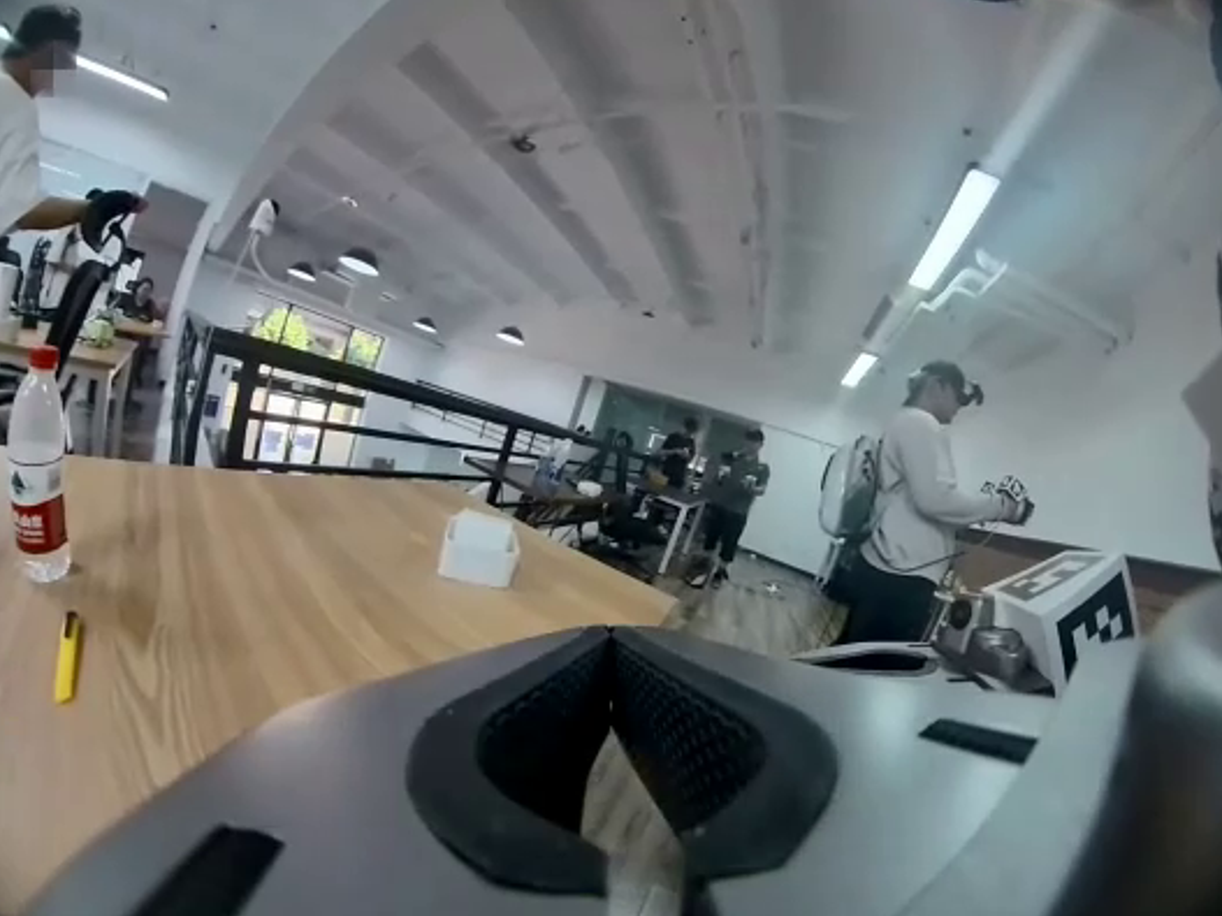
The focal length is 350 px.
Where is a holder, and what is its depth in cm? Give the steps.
Pixel: (478, 543)
Edges: (445, 540), (517, 556)
Apparent size = √((517 - 445)² + (556 - 540)²) = 74 px
Physical size ≈ 11.7 cm
Distance = focal length × physical size / apparent size = 350 × 11.7 / 74 = 55.3 cm
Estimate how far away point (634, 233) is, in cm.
385.2
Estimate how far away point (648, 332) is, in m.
5.461
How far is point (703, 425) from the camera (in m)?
5.241
